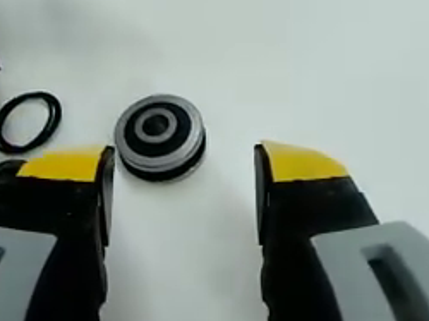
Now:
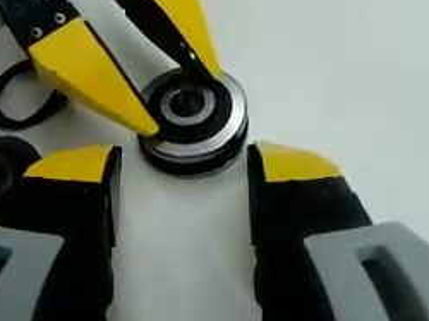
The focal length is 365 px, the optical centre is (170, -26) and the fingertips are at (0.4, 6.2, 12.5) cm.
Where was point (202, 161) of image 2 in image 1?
[170, 169]
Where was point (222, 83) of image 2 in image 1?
[183, 109]
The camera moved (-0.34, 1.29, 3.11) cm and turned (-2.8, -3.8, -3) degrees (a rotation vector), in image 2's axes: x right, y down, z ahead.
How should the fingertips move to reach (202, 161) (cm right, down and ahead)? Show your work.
Match in image 1: (170, 169)
Lens distortion: too large to triangulate
Depth by eye ≈ 11.4 cm
Right of the camera ≈ 1.1 cm
Down from the camera ≈ 6.5 cm
Offset = (right, down, depth) − fingertips = (1.1, 6.5, 11.4) − (0.4, 6.2, 12.5) = (0.7, 0.3, -1.1) cm
Is that point where the fingertips would close? yes
